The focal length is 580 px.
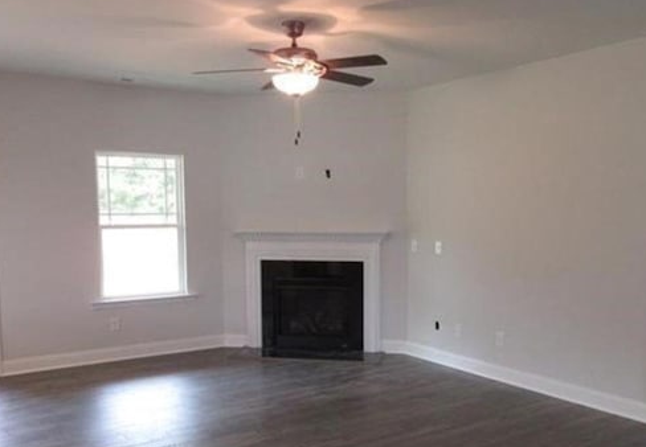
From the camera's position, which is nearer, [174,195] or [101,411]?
[101,411]

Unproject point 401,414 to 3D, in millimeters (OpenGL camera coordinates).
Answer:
(576, -1397, -4193)

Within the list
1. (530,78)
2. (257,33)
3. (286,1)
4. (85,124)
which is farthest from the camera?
(85,124)

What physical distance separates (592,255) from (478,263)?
1115mm

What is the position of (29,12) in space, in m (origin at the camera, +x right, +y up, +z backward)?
(-1.72, 1.24, -3.55)

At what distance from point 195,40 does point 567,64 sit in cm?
278

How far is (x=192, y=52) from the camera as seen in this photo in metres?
4.47

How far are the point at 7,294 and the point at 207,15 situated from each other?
335cm

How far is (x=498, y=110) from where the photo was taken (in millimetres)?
5028

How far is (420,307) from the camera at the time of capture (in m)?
5.88

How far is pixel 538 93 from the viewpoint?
4693 mm

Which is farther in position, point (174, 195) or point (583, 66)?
point (174, 195)

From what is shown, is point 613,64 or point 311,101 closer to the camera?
point 613,64

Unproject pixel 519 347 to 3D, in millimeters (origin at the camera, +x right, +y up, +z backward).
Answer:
(1664, -1048, -4843)

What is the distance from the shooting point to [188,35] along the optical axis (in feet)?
13.1

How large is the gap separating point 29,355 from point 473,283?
4.12 m

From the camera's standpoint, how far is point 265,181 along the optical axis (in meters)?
6.20

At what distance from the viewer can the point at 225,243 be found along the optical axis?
6.31 m

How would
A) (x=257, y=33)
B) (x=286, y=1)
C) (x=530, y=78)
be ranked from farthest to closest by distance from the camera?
1. (x=530, y=78)
2. (x=257, y=33)
3. (x=286, y=1)

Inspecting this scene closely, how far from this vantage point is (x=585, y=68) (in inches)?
171

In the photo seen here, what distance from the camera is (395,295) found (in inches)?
238

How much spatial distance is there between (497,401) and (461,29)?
2754 millimetres

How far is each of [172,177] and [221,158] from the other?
0.55 m
